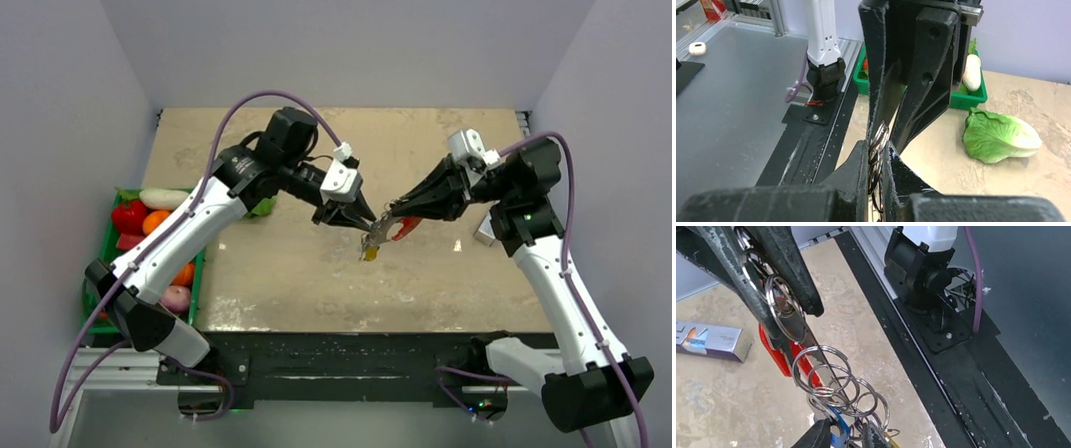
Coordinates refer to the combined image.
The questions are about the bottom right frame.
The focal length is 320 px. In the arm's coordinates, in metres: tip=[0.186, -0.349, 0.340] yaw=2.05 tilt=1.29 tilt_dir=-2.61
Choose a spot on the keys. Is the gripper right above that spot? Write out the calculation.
Keys: pixel (835, 433)
Going straight down, the gripper lands at: (845, 428)
Offset right in the picture ≈ -0.004 m
Offset up in the picture ≈ -0.004 m
Picture right, in the arm's axes = (cos(yaw), sin(yaw)) = (cos(2.05), sin(2.05)) = (-0.461, 0.887)
Picture up, in the arm's axes = (-sin(yaw), cos(yaw)) = (-0.887, -0.461)
Move = offset right × picture right + offset up × picture up = -0.004 × (-0.461, 0.887) + (-0.004) × (-0.887, -0.461) = (0.005, -0.002) m
Goal = tip + move = (0.186, -0.349) + (0.005, -0.002) = (0.191, -0.351) m
Length of the move = √(0.005² + (-0.002)²) = 0.005 m
Lined up (within 0.02 m)? 0.005 < 0.02, so yes
